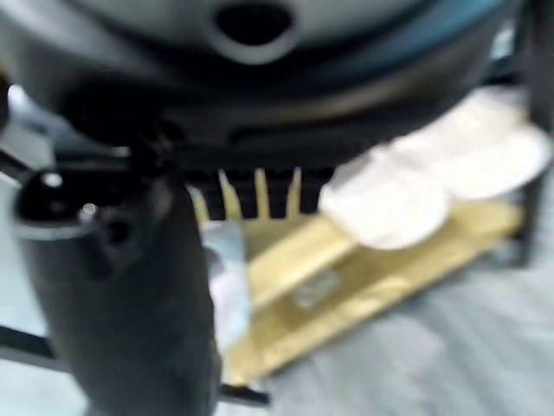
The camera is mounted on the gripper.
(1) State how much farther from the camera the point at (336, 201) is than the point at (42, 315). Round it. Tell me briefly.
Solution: Close to 24 centimeters.
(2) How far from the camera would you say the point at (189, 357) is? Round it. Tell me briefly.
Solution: Approximately 9 centimeters.
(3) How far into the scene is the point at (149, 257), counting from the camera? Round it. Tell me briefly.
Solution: About 7 centimeters.
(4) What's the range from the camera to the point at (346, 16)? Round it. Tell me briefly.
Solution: Close to 4 centimeters.
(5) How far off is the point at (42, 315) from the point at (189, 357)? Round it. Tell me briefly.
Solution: Best guess: 4 centimeters.
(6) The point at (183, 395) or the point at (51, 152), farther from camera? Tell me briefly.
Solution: Probably the point at (183, 395).
